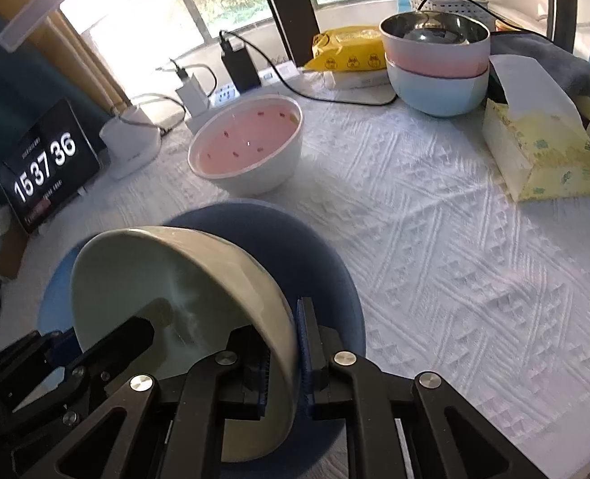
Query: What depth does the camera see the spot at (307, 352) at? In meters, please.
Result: 0.083 m from the camera.
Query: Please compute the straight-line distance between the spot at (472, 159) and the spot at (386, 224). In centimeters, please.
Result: That's roughly 11.8 cm.
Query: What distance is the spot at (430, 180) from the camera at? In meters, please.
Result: I'd say 0.227 m.
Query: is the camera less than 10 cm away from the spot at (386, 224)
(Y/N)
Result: N
